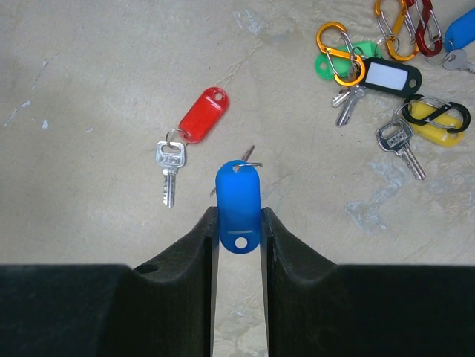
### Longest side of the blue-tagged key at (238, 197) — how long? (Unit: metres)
0.048

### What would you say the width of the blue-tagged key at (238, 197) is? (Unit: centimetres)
2.2

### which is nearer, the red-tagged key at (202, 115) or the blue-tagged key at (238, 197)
blue-tagged key

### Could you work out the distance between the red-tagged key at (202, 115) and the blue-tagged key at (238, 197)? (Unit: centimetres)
10.4

